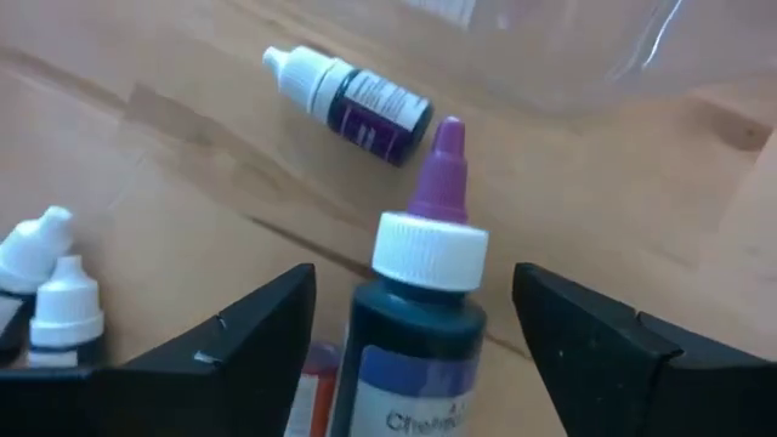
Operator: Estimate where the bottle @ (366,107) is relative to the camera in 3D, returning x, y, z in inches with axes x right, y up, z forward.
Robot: (-0.2, 1.1, 3.9)
